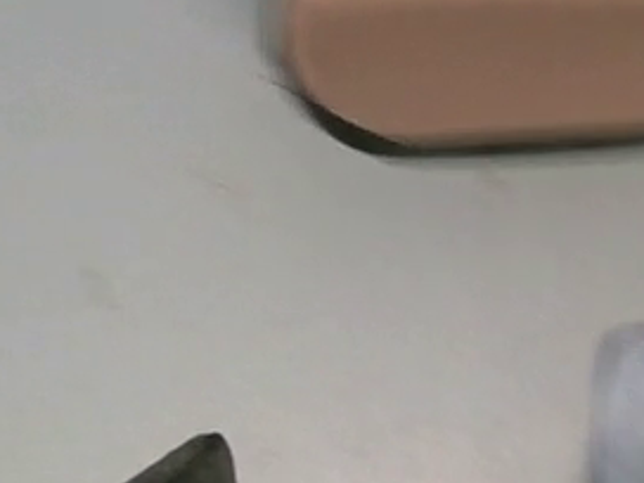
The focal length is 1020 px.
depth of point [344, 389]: 27.4 cm
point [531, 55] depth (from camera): 25.1 cm
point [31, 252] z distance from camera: 25.0 cm
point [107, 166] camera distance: 25.1 cm
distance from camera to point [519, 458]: 29.1 cm
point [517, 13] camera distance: 25.7 cm
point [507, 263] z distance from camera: 27.8 cm
